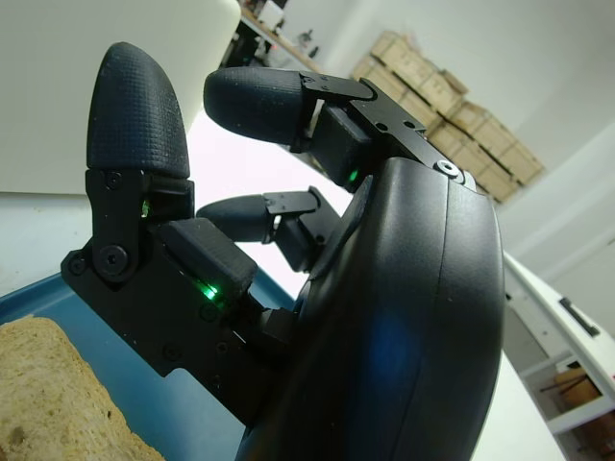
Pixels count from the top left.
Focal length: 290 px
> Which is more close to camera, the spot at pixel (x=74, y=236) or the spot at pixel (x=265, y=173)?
The spot at pixel (x=74, y=236)
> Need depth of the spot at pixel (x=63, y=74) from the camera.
5.8 inches
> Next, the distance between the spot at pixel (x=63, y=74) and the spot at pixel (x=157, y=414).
7.1 inches
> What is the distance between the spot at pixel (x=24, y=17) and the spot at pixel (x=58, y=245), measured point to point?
4.8 inches
